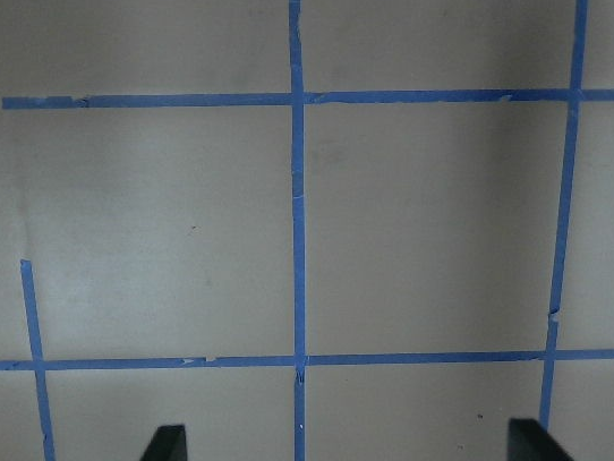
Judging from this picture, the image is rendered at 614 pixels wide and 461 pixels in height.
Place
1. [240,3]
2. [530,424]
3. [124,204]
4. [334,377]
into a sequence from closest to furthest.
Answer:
[530,424] < [240,3] < [124,204] < [334,377]

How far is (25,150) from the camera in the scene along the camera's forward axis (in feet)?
1.48

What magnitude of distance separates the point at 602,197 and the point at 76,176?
463 mm

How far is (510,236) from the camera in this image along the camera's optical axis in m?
0.47

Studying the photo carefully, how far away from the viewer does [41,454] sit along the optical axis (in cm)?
50.8

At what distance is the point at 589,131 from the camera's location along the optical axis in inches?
18.03

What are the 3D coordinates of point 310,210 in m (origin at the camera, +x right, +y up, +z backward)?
(0.003, 0.018, -0.467)

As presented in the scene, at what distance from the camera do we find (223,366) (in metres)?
0.49

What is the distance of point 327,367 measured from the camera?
49.6cm

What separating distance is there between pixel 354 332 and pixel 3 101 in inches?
14.38

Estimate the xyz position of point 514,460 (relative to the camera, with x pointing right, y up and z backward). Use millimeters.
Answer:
(55, -61, -139)

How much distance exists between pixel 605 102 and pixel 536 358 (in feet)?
0.78

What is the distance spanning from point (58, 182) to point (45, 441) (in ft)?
0.83

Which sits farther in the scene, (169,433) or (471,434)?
(471,434)

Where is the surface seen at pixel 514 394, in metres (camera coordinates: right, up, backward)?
(0.201, -0.159, -0.505)

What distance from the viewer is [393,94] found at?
1.472 feet

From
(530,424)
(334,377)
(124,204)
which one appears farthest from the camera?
(334,377)

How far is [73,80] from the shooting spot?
44.3 cm

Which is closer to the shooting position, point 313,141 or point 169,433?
point 169,433

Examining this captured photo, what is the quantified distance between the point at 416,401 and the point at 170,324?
245mm

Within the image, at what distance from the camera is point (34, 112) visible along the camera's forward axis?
0.45m

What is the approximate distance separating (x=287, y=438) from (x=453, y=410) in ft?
0.54

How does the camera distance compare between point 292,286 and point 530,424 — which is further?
point 292,286
